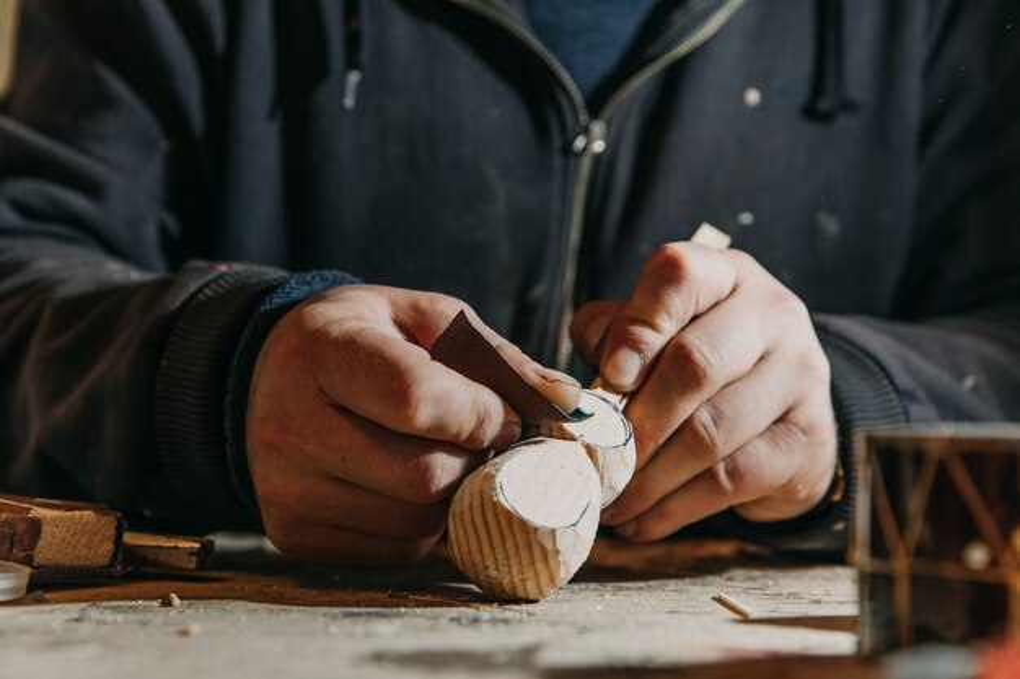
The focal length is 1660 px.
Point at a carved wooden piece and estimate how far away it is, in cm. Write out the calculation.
Pixel: (545, 490)
Edges: (483, 588), (714, 227)
Span in pixels = sqrt((714 - 483)**2 + (588 - 227)**2) = 429 px
Physical span ~ 13.7 cm
Distance from the camera = focal length * physical span / span in pixels = 1660 * 13.7 / 429 = 53.0 cm
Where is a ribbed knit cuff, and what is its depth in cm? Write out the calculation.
Pixel: (207, 391)
Edges: (194, 525), (220, 264)
Span in pixels = sqrt((220 - 194)**2 + (525 - 264)**2) = 262 px
Physical span ~ 10.0 cm
Distance from the camera = focal length * physical span / span in pixels = 1660 * 10.0 / 262 = 63.4 cm
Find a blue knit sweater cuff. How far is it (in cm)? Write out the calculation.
Pixel: (246, 368)
Edges: (233, 486), (298, 274)
Span in pixels = sqrt((298 - 233)**2 + (486 - 274)**2) = 222 px
Physical span ~ 8.3 cm
Distance from the camera = focal length * physical span / span in pixels = 1660 * 8.3 / 222 = 62.1 cm
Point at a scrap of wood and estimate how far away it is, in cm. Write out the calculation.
Pixel: (167, 551)
Edges: (124, 547), (211, 554)
Span in pixels = sqrt((211 - 124)**2 + (554 - 547)**2) = 87 px
Physical span ~ 3.1 cm
Distance from the camera = focal length * physical span / span in pixels = 1660 * 3.1 / 87 = 59.1 cm
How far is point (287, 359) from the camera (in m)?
0.58
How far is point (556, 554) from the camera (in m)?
0.52
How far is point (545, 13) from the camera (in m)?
0.83
